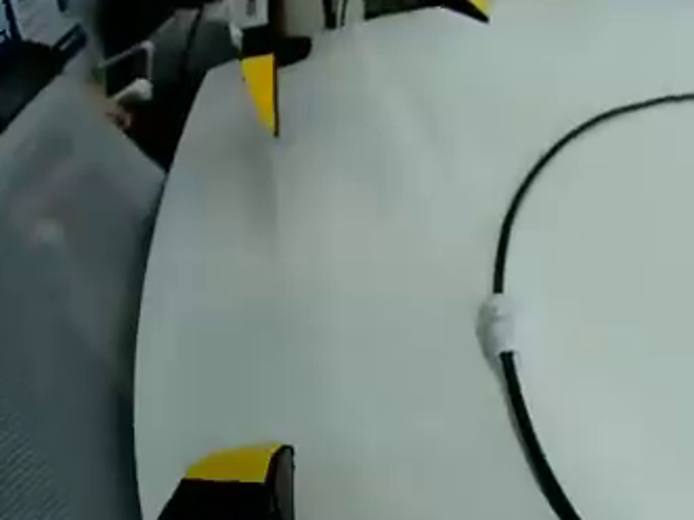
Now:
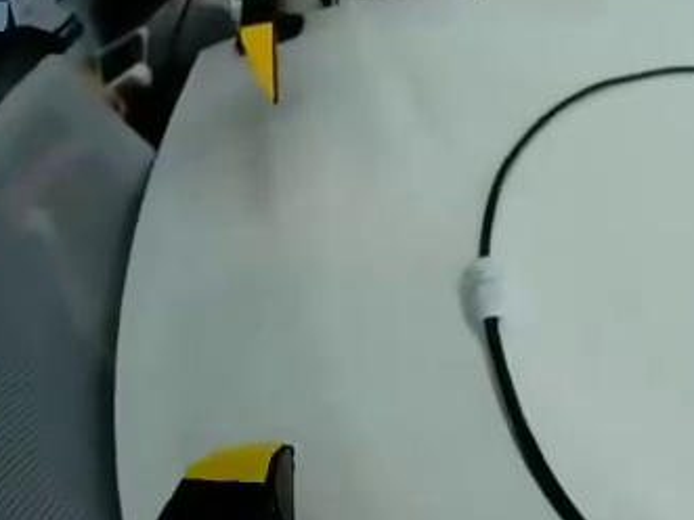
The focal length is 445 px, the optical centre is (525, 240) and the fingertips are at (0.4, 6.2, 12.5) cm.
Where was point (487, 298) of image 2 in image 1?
[502, 334]
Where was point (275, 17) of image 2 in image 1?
[277, 47]
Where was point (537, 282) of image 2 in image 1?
[549, 308]
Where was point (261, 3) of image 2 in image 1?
[262, 33]
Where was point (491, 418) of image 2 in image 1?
[507, 445]
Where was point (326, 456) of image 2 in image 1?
[330, 470]
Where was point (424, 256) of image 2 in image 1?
[439, 289]
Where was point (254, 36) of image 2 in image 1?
[255, 68]
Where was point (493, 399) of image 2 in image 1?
[509, 428]
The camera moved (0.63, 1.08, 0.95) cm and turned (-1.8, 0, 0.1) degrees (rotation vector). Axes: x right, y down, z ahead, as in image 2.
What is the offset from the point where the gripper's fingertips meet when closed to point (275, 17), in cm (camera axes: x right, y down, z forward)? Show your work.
In image 1: (277, 47)
Lens distortion: too large to triangulate
Depth ≈ 20.7 cm
Right of the camera ≈ -14.7 cm
Down from the camera ≈ -13.0 cm
From the fingertips = (right, down, depth) - fingertips = (-14.7, -13.0, 20.7) - (0.4, 6.2, 12.5) = (-15.1, -19.2, 8.2) cm
Between the fingers? no
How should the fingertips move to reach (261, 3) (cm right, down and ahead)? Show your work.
In image 1: (262, 33)
Lens distortion: too large to triangulate
Depth ≈ 19.9 cm
Right of the camera ≈ -15.5 cm
Down from the camera ≈ -13.9 cm
From the fingertips = (right, down, depth) - fingertips = (-15.5, -13.9, 19.9) - (0.4, 6.2, 12.5) = (-15.9, -20.1, 7.4) cm
Between the fingers? no
